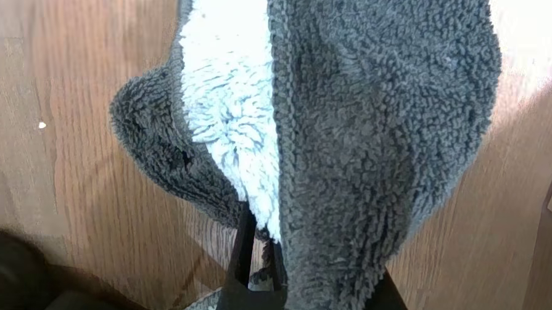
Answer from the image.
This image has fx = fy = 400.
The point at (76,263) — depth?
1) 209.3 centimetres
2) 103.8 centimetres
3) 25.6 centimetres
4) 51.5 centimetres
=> 4
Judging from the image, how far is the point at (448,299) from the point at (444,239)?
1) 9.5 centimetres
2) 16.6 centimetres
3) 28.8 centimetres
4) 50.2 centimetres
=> 1
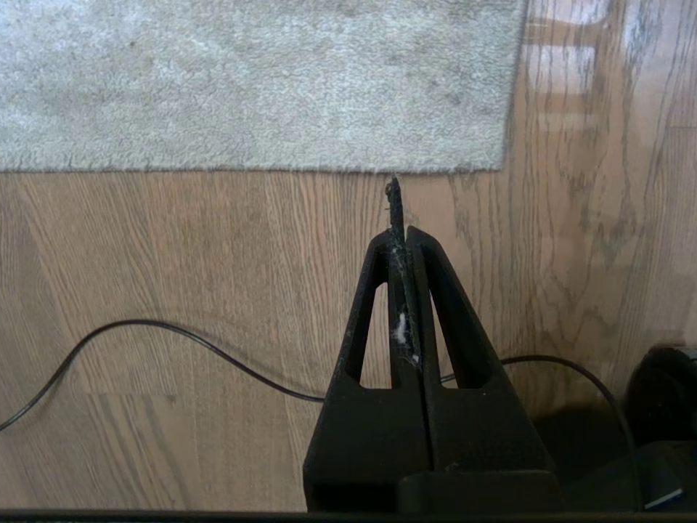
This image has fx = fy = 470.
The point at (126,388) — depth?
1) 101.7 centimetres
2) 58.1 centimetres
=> 2
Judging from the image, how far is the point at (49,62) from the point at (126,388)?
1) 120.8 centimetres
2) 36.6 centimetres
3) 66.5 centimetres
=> 2
